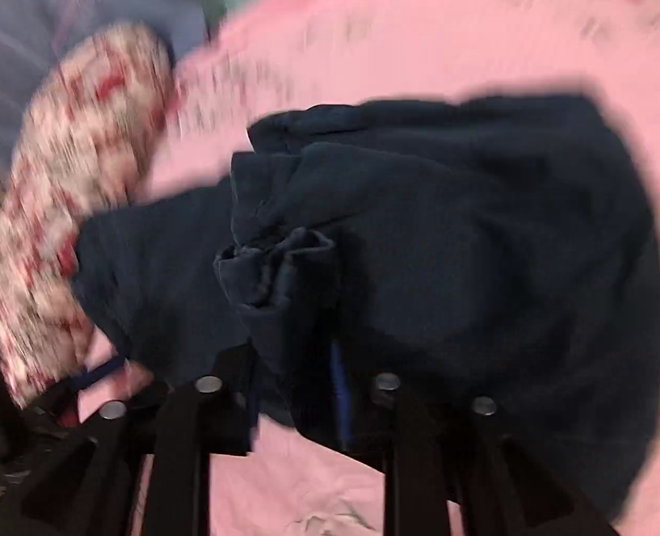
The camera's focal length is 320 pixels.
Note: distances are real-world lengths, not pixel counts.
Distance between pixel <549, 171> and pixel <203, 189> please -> 239 mm
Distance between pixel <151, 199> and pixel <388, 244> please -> 222 mm
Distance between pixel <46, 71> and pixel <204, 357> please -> 874 mm
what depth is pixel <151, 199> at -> 256 mm
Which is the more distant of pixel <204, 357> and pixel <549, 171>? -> pixel <204, 357>
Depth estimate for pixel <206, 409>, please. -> 70 mm
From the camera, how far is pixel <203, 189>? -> 241 mm
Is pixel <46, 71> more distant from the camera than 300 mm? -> yes
